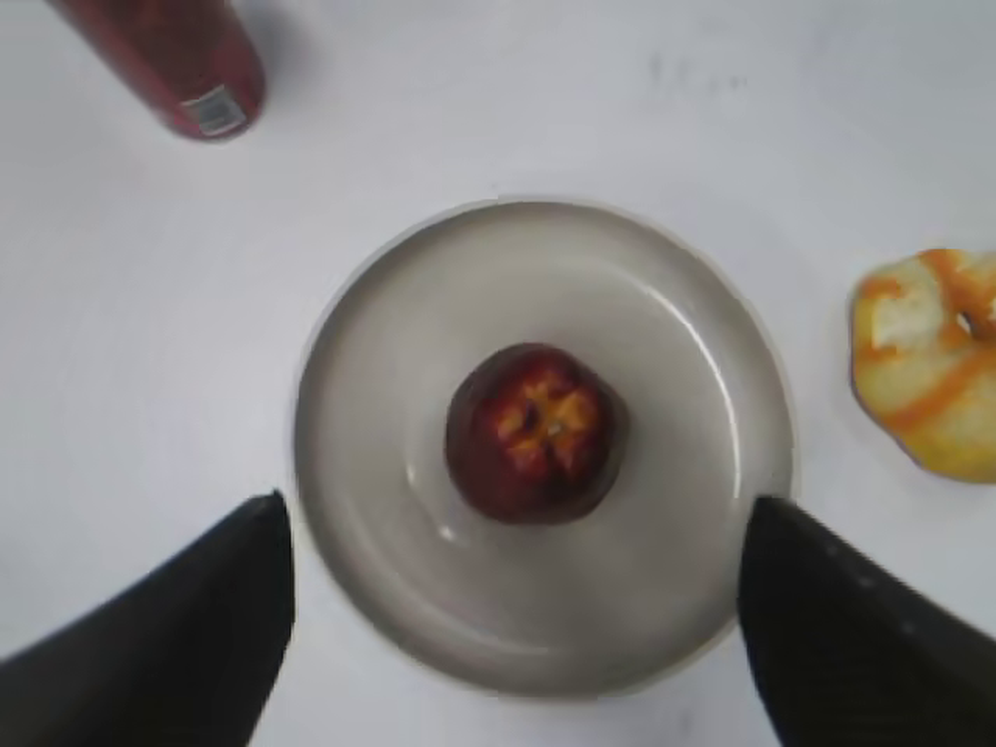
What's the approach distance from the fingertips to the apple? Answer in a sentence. Along where the gripper points, the separation between its tips and the apple is 14 centimeters.
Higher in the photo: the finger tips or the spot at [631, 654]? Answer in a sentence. In the photo, the finger tips appear higher than the spot at [631, 654].
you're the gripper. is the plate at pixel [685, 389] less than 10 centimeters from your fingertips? No.
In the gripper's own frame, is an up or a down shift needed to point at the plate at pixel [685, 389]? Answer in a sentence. In the gripper frame, pointing straight at the plate at pixel [685, 389] requires the gripper to move down.
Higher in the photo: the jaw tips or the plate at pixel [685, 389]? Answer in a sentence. The plate at pixel [685, 389] is higher in the photo.
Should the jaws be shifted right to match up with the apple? Yes.
